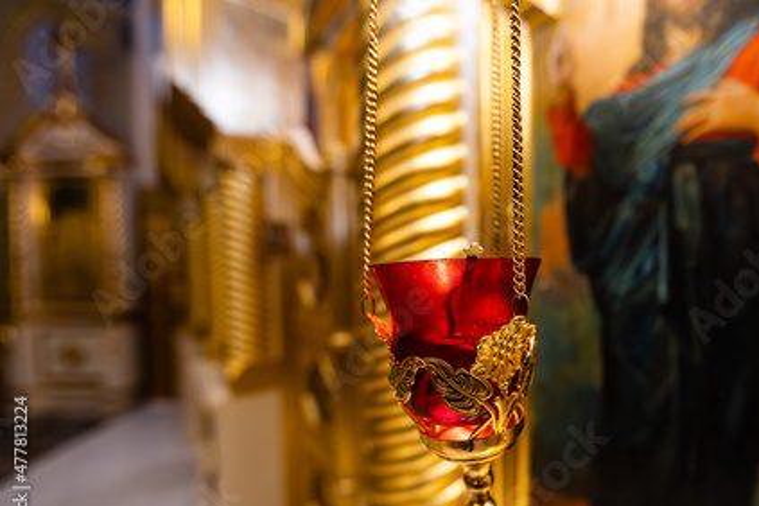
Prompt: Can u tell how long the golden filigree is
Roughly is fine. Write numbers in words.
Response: seven centimetres

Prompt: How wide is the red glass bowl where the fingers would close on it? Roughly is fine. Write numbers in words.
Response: nine centimetres

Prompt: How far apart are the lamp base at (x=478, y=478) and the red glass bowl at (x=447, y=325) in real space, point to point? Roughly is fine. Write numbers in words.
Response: nine centimetres

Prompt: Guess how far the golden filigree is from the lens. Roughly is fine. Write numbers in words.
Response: twenty-five centimetres

